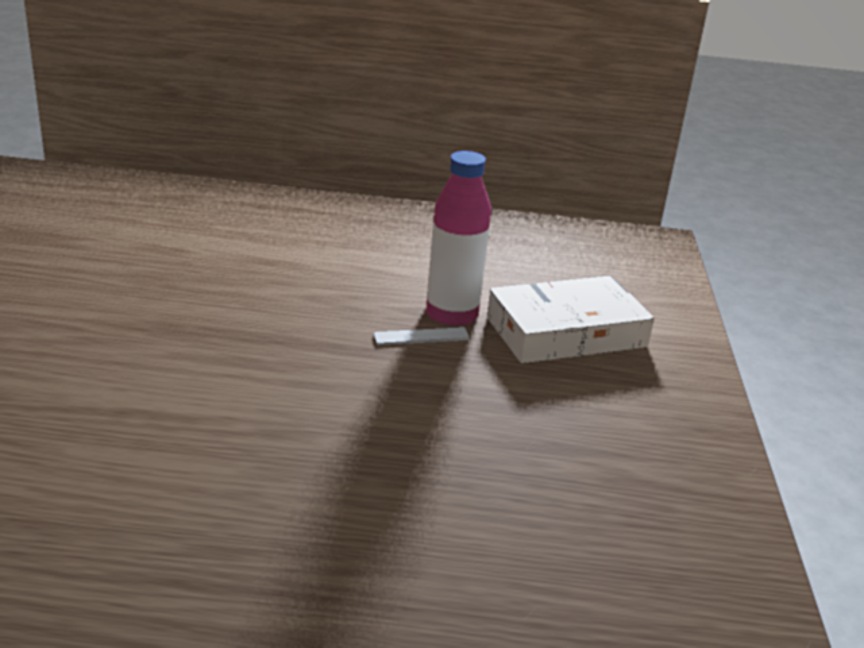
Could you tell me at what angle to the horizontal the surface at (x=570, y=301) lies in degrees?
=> 0 deg
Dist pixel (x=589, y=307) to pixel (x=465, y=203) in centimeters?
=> 15 centimetres
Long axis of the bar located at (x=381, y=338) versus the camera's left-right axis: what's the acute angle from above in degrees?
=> 13 deg
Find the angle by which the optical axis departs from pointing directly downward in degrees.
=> 59 deg
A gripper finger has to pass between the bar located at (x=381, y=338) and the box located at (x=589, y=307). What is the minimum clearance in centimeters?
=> 3 centimetres
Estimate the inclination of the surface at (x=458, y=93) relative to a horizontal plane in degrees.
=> 90 deg
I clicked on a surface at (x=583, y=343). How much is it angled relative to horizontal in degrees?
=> 90 deg
